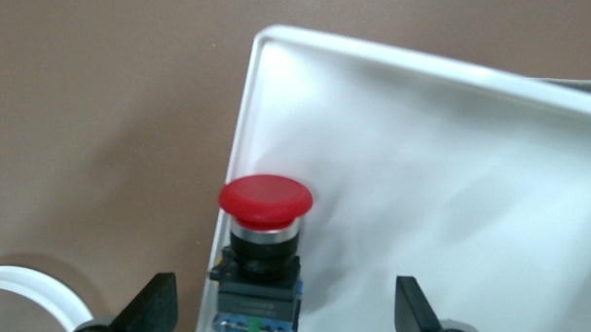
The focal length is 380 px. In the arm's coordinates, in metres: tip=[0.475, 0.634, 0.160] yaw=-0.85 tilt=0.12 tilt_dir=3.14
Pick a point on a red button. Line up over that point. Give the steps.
Red button: pixel (259, 276)
Where the gripper would land: (295, 258)
Error right in the image ≈ -0.017 m
Error up in the image ≈ -0.004 m
Image right, in the arm's axes = (cos(yaw), sin(yaw)) = (cos(-0.85), sin(-0.85)) = (0.660, -0.751)
Image up, in the arm's axes = (-sin(yaw), cos(yaw)) = (0.751, 0.660)
Move = error right × image right + error up × image up = -0.017 × (0.660, -0.751) + (-0.004) × (0.751, 0.660) = (-0.014, 0.010) m
New position = tip + move = (0.475, 0.634) + (-0.014, 0.010) = (0.461, 0.644) m
Distance to move = √((-0.014)² + 0.010²) = 0.017 m
Lined up already (within 0.02 m)? 0.017 < 0.02, so yes
